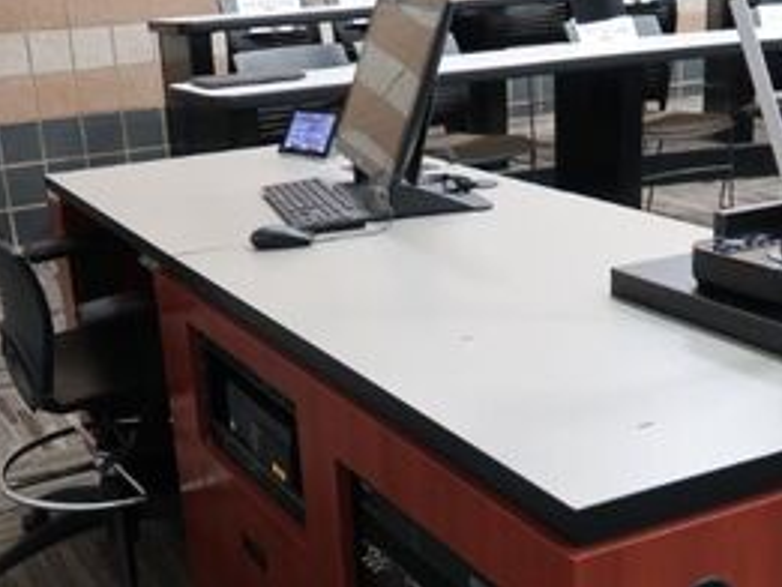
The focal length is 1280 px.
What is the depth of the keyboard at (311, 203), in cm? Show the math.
Opposite edges: (262, 191), (375, 219)
Actual span ≈ 20.3 cm
Span in the image = √((375 - 262)² + (219 - 191)²) = 116 px
Distance = focal length · actual span / span in the image = 1280 · 20.3 / 116 = 224.0 cm
